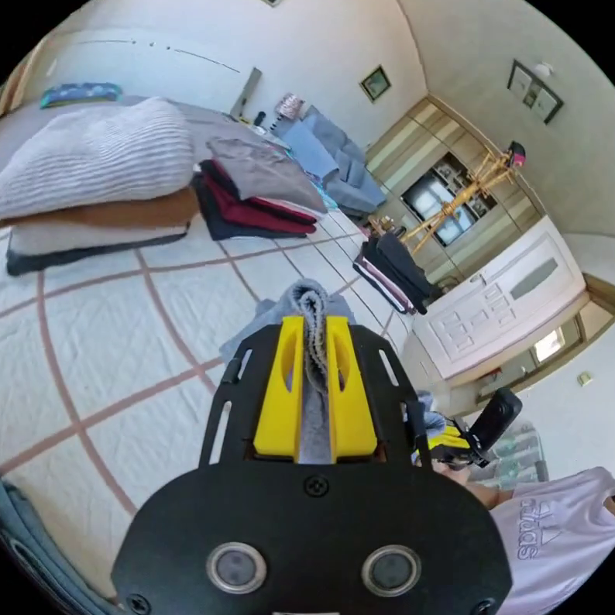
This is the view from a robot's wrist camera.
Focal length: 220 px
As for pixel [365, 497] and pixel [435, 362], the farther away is pixel [435, 362].
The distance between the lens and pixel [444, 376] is 9.2 ft.
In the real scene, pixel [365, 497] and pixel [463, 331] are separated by 10.9 ft, point to point.
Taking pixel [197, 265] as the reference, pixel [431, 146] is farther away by 9.5 ft.
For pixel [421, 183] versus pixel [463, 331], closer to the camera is pixel [463, 331].
